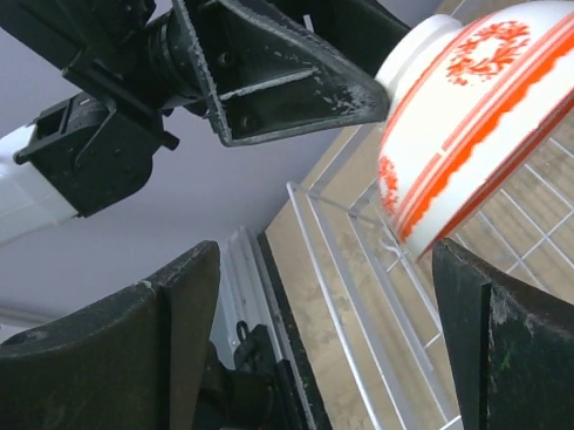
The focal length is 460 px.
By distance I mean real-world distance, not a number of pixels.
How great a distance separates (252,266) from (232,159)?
0.165m

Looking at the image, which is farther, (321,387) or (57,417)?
(321,387)

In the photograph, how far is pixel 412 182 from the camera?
0.473 ft

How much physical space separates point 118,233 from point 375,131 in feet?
1.353

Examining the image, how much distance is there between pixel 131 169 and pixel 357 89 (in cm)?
19.2

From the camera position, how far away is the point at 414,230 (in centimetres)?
15.1

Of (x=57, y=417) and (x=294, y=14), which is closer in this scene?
(x=57, y=417)

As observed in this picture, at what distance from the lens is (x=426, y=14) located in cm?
61.4

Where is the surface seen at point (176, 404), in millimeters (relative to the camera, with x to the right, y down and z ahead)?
(-25, 44, 109)

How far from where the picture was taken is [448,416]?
373 millimetres

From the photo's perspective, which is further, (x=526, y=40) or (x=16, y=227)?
(x=16, y=227)

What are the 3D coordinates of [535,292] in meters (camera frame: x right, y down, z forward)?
(0.052, 0.016, 0.093)

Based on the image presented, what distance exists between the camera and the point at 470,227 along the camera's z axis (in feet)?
1.387

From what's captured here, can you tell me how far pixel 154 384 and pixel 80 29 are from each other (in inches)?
8.54

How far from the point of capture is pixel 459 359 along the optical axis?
11.5cm

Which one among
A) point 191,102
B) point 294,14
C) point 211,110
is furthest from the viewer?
point 191,102

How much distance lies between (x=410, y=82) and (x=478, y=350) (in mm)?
94

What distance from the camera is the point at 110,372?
7.8cm

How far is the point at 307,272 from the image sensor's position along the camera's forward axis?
607mm

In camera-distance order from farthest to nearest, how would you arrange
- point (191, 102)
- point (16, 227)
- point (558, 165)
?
point (558, 165), point (16, 227), point (191, 102)

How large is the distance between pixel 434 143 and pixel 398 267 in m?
0.362

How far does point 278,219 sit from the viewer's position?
716 millimetres

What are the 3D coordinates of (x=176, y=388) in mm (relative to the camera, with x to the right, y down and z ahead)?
(-25, 40, 110)
